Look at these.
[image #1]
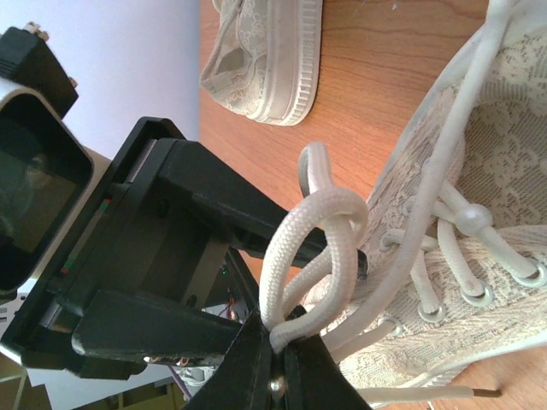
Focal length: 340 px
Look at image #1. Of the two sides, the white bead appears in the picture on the right.
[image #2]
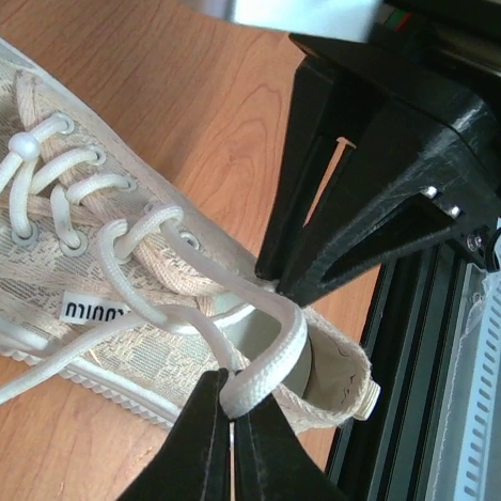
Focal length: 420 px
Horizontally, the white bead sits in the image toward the left.
